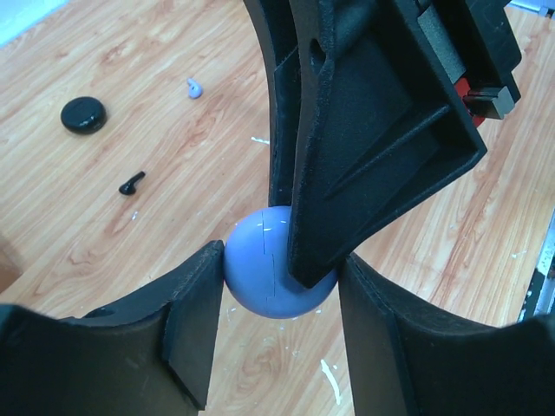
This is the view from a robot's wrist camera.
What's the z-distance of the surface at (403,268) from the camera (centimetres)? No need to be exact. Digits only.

31

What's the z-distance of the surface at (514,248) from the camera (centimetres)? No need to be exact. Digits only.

31

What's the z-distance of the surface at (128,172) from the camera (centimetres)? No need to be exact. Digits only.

37

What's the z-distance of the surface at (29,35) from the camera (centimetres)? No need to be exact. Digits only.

48

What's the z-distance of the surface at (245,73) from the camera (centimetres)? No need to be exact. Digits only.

43

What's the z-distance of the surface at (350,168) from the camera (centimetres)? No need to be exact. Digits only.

11

